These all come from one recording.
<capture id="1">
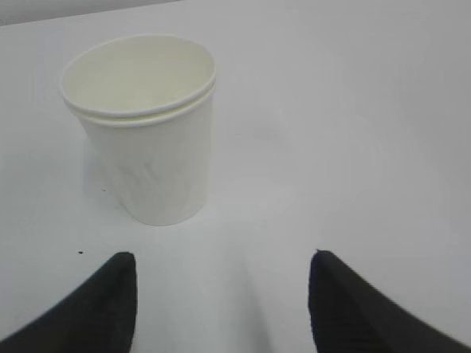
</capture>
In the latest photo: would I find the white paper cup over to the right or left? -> left
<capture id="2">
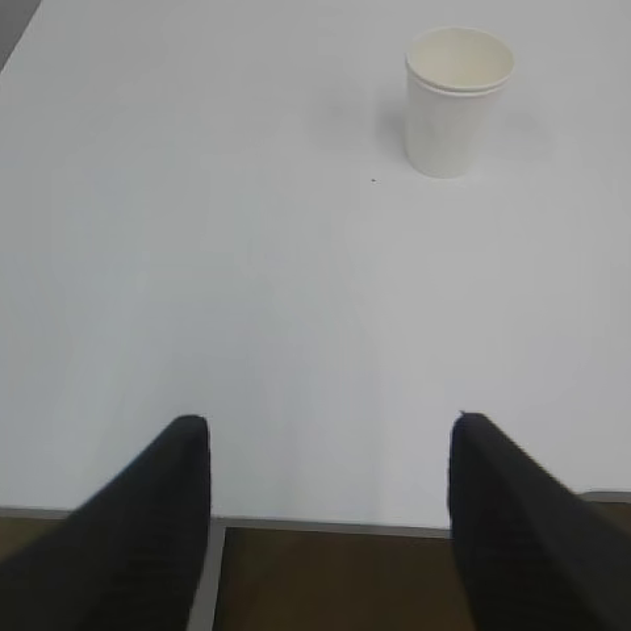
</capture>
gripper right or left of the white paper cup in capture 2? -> left
